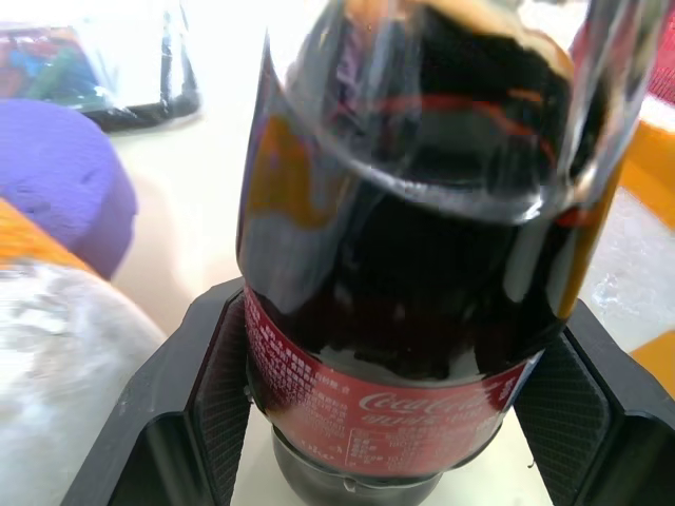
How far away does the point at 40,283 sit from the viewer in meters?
0.080

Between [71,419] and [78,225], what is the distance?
0.247ft

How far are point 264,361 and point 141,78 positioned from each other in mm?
251

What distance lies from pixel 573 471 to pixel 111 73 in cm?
29.4

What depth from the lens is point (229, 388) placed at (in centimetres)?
7.1

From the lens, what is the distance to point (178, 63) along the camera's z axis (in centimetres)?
27.7

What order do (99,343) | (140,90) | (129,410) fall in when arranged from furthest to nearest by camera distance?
(140,90), (99,343), (129,410)

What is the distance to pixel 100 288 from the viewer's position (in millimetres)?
88

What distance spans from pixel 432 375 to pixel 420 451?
0.057 ft

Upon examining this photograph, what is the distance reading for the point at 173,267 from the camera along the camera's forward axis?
7.39 inches

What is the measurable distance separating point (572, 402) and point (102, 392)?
0.086 m

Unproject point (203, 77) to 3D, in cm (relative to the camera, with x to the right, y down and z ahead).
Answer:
(-9.2, -12.2, 28.4)

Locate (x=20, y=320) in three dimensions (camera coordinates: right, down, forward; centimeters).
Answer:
(-5.7, 1.2, 7.4)

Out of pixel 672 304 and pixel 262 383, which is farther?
pixel 672 304

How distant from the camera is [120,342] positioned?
0.086m

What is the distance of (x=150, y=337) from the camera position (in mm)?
92

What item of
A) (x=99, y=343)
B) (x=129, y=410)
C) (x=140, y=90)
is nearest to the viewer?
(x=129, y=410)

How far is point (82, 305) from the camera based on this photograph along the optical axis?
0.272 feet

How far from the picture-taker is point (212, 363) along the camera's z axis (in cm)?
6.5

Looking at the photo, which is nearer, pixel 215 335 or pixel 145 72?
pixel 215 335

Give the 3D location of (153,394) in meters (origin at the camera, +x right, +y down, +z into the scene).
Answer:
(-0.027, 0.021, 0.060)

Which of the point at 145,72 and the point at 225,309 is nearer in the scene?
the point at 225,309
